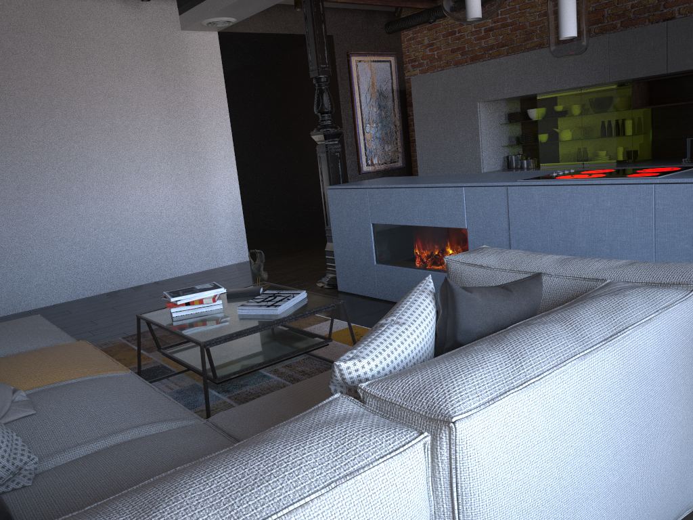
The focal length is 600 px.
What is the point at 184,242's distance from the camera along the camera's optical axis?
20.2 feet

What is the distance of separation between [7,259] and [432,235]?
3.74 metres

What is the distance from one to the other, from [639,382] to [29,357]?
229 centimetres

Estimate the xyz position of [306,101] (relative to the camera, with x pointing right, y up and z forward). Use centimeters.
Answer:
(-52, 210, 777)

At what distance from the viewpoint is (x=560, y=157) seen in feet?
19.4

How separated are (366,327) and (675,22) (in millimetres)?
3360

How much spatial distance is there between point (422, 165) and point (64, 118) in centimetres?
375

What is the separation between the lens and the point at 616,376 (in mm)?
1363

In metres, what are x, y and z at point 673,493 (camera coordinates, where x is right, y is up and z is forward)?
(0.84, -0.59, 1.55)

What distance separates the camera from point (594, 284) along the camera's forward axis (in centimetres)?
193

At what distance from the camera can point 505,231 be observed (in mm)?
3374

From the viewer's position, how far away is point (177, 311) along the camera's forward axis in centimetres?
292

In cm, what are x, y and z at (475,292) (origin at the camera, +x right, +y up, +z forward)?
(33, -7, 153)

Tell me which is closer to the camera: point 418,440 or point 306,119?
point 418,440

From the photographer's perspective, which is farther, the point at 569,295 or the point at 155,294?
the point at 155,294

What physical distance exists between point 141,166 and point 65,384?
13.3 ft

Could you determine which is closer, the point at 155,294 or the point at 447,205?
the point at 447,205

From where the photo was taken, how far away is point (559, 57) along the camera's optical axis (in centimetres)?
309

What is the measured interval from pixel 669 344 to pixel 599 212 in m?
1.51

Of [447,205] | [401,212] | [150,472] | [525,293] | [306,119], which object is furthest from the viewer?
[306,119]

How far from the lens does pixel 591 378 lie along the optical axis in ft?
4.30

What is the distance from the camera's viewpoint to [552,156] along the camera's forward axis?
5989mm

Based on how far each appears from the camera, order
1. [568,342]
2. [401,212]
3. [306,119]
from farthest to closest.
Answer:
[306,119], [401,212], [568,342]
